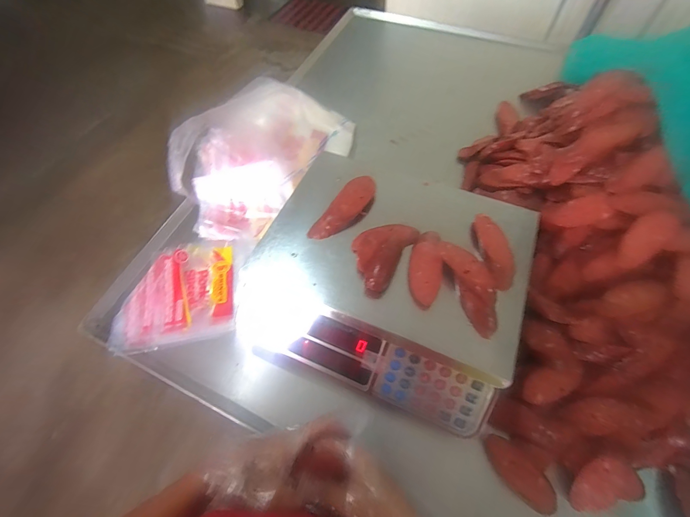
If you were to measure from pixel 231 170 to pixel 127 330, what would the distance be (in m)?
0.318

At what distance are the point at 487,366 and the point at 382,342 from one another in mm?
122

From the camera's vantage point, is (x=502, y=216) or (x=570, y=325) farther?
(x=502, y=216)

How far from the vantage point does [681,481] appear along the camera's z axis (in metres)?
0.379

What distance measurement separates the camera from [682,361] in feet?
1.194

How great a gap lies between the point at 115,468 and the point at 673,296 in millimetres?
1626

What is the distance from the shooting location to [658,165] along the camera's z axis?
15.56 inches

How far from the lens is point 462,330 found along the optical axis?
0.369 metres

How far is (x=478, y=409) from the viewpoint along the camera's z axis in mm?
363

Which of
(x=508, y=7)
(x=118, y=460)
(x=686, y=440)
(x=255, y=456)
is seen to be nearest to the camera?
(x=255, y=456)

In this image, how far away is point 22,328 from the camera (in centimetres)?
140.3

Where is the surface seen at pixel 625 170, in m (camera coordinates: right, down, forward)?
(0.361, -0.113, 0.395)

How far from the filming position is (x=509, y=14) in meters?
1.758

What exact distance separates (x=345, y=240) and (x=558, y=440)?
0.365 metres

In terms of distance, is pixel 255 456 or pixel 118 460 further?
pixel 118 460

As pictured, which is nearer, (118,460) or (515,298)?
(515,298)

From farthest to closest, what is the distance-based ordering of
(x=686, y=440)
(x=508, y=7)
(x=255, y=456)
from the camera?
(x=508, y=7) → (x=686, y=440) → (x=255, y=456)

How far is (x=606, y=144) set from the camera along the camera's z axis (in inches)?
16.01

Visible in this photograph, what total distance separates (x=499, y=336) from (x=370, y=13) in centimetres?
108.5

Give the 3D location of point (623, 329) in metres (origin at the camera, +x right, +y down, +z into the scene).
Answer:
(0.352, 0.090, 0.387)

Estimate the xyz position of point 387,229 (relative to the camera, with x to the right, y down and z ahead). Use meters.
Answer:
(0.058, -0.039, 0.419)

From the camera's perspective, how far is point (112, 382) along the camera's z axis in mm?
1291

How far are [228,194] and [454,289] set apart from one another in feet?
1.435
